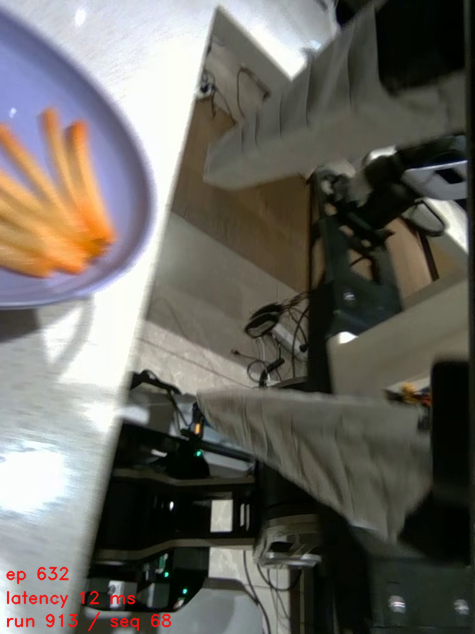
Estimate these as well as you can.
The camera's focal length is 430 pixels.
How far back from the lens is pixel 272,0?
28.8 inches
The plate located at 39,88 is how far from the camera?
10.0 inches
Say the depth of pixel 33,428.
7.6 inches
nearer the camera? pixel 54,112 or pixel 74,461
Pixel 74,461
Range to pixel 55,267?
8.4 inches
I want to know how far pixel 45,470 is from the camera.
7.4 inches
